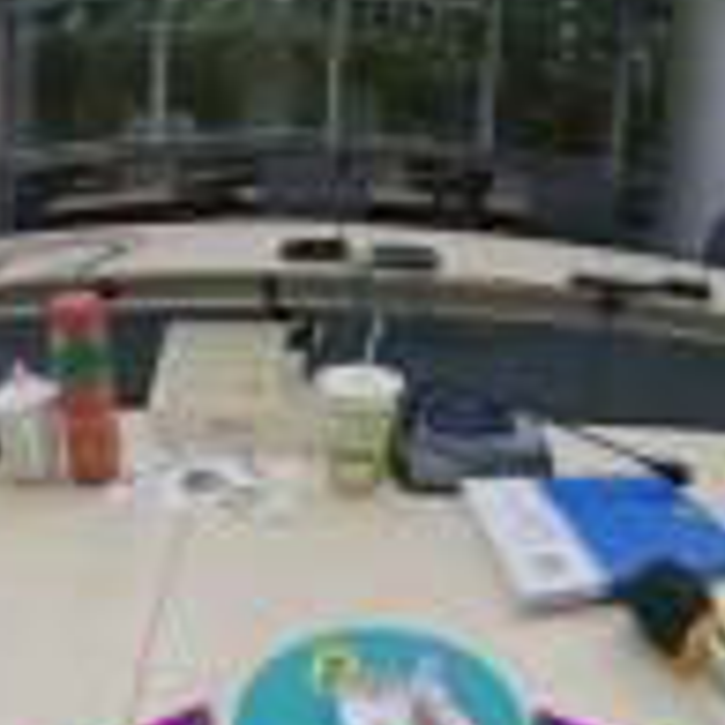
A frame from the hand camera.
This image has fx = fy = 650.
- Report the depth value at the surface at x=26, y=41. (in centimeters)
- 435.7 cm or so.
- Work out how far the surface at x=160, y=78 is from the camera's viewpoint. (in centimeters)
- Looks like 471.5 cm.
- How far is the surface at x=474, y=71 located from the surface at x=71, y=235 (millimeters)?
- Approximately 3935 mm.
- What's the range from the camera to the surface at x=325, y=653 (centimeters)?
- I'd say 49.6 cm.
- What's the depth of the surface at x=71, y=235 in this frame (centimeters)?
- Roughly 244.5 cm.
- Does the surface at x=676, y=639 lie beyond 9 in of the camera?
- Yep.
